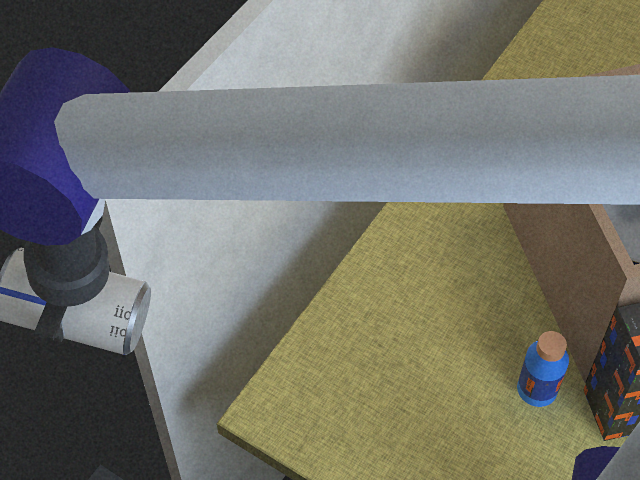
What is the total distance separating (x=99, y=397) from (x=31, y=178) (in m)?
1.340

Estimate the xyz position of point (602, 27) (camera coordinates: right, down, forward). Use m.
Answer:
(0.402, -0.302, 1.601)

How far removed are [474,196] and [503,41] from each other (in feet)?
4.115

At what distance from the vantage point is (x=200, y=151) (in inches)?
27.03

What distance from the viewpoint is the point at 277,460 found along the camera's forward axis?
4.036 ft

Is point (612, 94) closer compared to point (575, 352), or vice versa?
point (612, 94)

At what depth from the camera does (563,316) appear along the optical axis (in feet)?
4.260

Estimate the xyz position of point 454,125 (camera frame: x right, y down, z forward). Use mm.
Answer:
(74, -63, 621)

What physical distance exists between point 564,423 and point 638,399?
0.368 feet

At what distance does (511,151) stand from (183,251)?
596 mm

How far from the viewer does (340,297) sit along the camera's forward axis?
4.419 feet

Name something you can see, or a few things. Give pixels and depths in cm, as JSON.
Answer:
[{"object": "bottle", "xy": [543, 369], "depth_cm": 120.1}]

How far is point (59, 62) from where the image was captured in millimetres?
759

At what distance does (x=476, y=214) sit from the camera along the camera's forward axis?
1.416 meters

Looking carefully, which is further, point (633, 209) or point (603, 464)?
point (633, 209)

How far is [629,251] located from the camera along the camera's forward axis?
4.257ft

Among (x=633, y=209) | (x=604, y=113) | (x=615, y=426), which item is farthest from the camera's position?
(x=633, y=209)

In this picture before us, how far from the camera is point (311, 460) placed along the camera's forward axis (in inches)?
48.36
